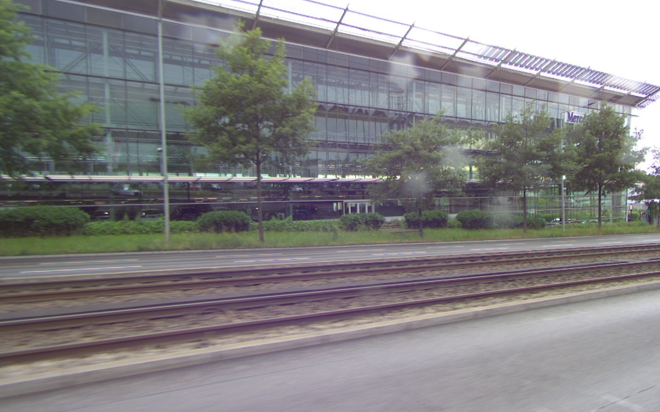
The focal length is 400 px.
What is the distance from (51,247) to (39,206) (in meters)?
7.86

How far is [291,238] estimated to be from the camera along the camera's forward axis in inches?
934

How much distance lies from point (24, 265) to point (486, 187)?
3270cm

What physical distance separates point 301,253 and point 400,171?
10973 mm

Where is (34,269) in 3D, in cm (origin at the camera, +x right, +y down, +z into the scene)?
(-798, 167, 1102)

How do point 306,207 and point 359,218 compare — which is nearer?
point 359,218

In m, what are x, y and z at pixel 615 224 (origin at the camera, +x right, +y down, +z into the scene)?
(32.36, 1.96, 43.96)

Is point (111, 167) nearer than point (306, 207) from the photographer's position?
Yes

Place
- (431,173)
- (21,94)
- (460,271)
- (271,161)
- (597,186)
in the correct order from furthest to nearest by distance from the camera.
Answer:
(597,186)
(431,173)
(271,161)
(21,94)
(460,271)

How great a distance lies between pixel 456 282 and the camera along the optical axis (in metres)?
8.95

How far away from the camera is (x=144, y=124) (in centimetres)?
3219

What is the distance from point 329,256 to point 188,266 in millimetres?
5205

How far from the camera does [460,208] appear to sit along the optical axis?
39638 mm

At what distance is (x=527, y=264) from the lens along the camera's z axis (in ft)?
38.5

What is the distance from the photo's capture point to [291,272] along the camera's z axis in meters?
9.35

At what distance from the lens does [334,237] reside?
79.6 ft

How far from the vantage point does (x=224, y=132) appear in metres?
19.5

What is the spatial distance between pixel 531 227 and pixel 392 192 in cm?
1668

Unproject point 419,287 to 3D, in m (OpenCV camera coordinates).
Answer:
(1.90, 1.65, 8.34)

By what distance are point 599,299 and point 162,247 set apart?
17971mm

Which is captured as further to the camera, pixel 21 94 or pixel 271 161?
pixel 271 161

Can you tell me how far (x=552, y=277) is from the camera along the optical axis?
986 cm

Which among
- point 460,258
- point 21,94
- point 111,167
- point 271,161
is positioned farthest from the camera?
point 111,167
